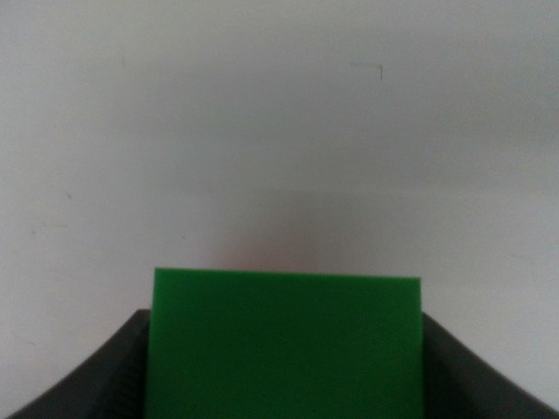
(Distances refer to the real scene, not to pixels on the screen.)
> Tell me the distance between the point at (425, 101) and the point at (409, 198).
Roughly 4.9 centimeters in a straight line.
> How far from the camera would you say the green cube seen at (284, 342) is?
Maybe 9.5 centimeters.
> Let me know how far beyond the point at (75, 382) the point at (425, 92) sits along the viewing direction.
16.9 centimeters.
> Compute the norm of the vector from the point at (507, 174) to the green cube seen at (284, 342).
approx 18.2 centimeters
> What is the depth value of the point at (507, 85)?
Estimated at 25.7 centimeters.
